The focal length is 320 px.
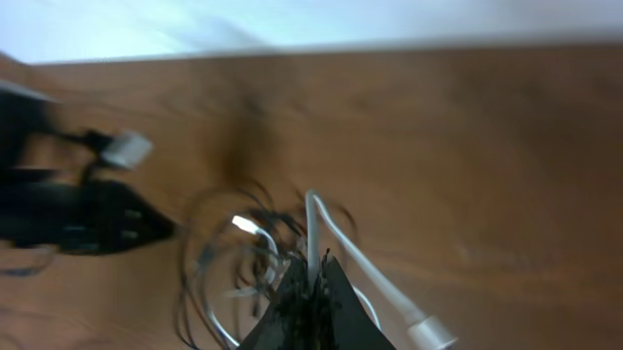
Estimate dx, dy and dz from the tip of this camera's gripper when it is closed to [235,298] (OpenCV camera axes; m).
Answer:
(-0.108, 0.150, 0.368)

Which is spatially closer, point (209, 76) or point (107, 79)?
point (209, 76)

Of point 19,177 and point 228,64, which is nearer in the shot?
point 19,177

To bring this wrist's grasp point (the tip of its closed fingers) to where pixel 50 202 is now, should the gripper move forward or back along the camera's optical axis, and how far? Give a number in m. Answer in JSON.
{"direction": "forward", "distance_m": 0.171}

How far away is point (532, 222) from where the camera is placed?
0.37 metres

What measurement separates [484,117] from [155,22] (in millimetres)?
561

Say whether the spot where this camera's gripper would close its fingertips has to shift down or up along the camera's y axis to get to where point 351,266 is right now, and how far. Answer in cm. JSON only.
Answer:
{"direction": "down", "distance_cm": 9.0}

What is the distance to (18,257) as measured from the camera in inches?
25.00

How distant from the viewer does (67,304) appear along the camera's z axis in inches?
22.05

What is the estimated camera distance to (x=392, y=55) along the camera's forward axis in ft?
1.62

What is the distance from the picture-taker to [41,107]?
0.25m

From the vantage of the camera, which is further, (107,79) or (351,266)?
(107,79)

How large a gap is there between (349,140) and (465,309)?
0.27 metres

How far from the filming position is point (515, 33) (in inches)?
17.35

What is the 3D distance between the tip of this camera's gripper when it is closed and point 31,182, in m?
0.29

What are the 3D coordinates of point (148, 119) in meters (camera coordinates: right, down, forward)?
(-0.320, -0.109, 0.628)

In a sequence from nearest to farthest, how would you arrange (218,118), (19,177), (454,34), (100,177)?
(19,177), (100,177), (454,34), (218,118)

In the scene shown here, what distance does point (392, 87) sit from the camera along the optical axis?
47.8cm

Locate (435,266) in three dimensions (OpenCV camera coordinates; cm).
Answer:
(15.8, 11.6, 39.1)

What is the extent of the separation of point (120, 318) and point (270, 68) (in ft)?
1.62

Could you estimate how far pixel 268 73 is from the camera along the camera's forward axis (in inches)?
22.15

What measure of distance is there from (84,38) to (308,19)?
489 millimetres

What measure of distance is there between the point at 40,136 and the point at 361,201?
1.165 ft

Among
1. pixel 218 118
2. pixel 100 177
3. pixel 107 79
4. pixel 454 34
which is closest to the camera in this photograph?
pixel 100 177

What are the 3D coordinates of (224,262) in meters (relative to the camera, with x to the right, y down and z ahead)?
(-0.130, 0.136, 0.485)

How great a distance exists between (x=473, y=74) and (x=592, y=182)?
19.6 cm

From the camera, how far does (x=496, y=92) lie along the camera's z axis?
1.401ft
